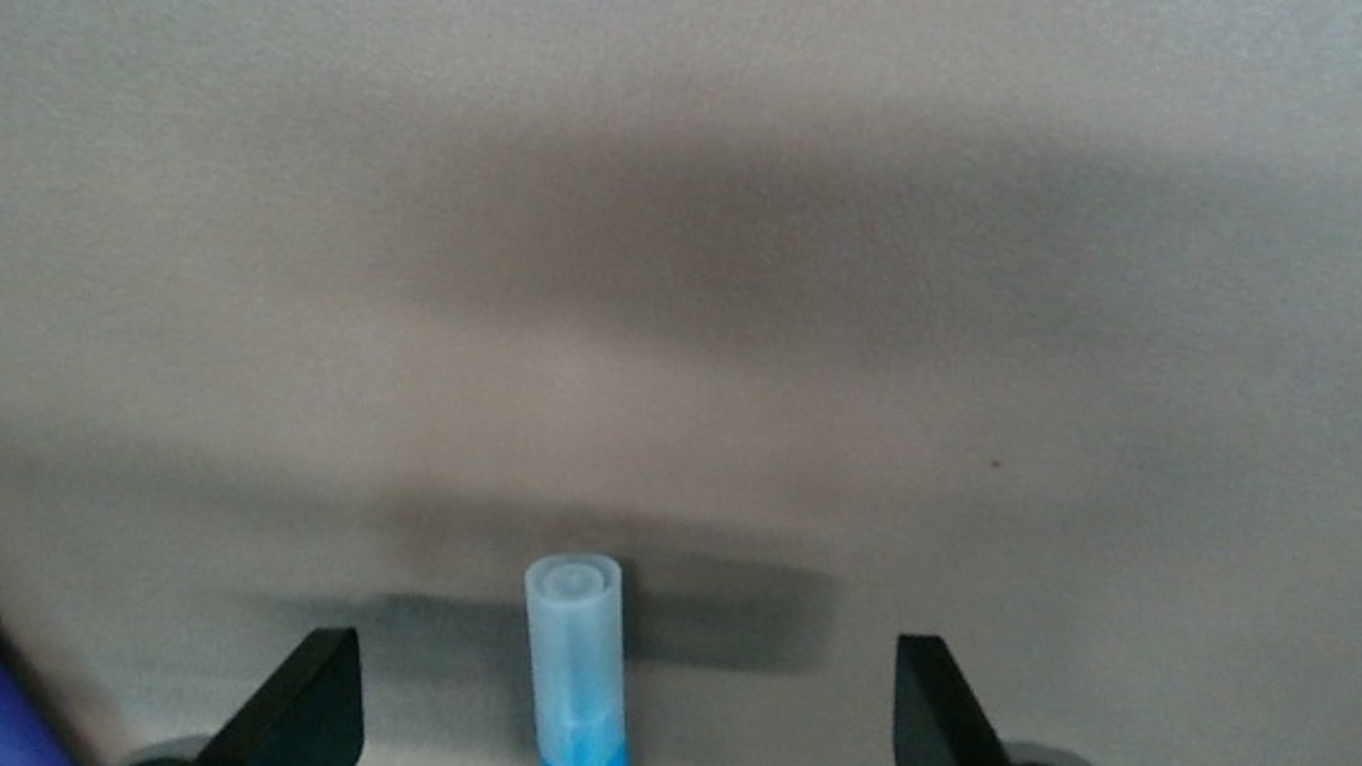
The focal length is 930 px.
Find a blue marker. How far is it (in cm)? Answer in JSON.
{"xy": [568, 587], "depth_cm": 15.3}
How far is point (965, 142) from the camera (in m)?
0.136
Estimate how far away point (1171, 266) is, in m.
0.145
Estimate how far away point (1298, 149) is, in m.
0.140
